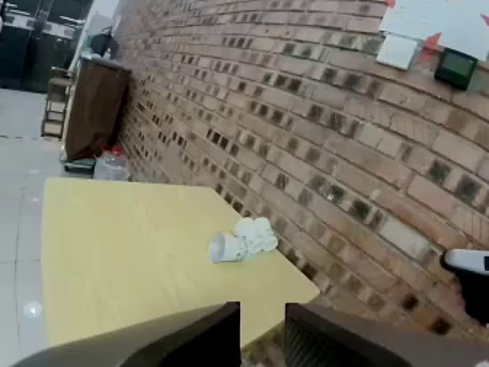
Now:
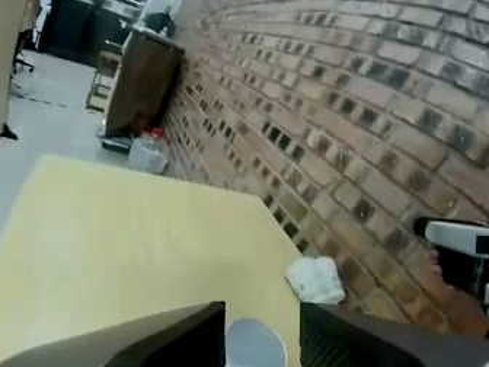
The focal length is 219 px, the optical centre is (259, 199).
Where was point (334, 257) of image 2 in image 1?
[268, 217]
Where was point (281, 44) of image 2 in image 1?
[213, 64]
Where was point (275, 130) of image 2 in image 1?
[216, 134]
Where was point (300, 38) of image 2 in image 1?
[227, 59]
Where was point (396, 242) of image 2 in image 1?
[305, 200]
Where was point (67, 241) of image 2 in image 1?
[87, 227]
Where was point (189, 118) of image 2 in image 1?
[144, 133]
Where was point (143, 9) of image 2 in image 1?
[83, 28]
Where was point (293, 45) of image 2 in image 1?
[222, 65]
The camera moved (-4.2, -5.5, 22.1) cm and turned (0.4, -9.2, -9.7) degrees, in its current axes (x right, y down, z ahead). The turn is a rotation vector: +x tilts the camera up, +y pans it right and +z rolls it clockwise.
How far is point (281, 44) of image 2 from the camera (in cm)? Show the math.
In image 1: (213, 64)
Lens distortion: too large to triangulate
Depth ~ 76.0 cm
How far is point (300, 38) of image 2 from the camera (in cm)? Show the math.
In image 1: (227, 59)
Lens distortion: too large to triangulate
Depth ~ 68.6 cm
